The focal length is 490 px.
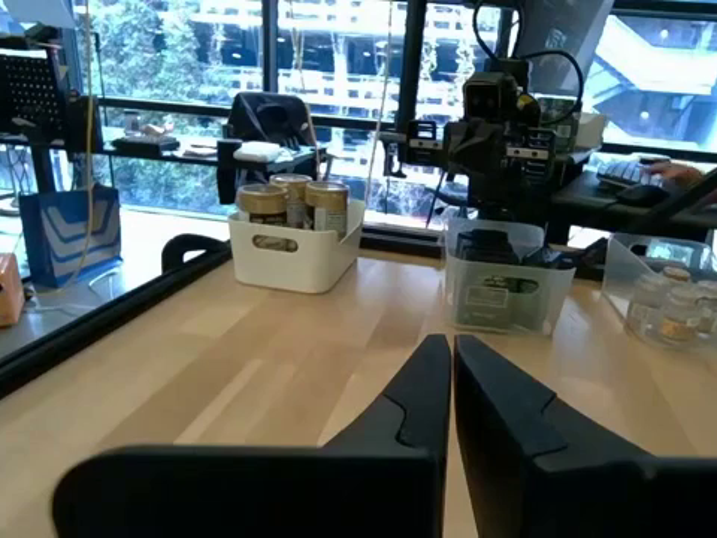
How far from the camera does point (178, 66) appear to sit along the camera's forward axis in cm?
300.1

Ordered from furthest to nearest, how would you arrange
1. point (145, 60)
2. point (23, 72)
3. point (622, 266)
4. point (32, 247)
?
point (145, 60)
point (32, 247)
point (23, 72)
point (622, 266)

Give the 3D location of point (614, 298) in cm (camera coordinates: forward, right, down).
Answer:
(59.9, 33.0, 3.7)

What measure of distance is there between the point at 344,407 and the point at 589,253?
19.55 inches

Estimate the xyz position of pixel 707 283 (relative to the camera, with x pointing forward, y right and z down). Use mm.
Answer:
(491, 375, 15)

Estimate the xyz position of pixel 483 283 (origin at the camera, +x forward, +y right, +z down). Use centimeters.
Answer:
(51.0, 13.4, 1.5)

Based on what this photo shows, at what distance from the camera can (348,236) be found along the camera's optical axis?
66.2 cm

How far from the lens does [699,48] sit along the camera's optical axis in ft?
8.29

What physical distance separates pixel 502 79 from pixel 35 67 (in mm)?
2055

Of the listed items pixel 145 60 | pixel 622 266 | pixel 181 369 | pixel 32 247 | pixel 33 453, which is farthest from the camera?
pixel 145 60

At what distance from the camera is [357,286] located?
0.63 meters

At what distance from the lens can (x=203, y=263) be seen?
64.0 centimetres

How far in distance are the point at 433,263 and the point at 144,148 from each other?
5.642 feet

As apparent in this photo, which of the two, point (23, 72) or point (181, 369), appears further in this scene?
point (23, 72)

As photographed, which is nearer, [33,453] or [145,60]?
[33,453]

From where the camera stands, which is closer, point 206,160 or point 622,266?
point 622,266

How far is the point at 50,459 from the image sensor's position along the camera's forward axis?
1.065 feet

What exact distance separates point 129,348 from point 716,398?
0.54 m

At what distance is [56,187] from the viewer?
251.0 centimetres

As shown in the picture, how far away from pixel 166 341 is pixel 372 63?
104.61 inches

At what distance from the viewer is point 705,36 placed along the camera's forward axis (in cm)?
250.5

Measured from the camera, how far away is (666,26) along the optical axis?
252.5 cm

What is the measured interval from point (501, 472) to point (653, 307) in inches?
21.06
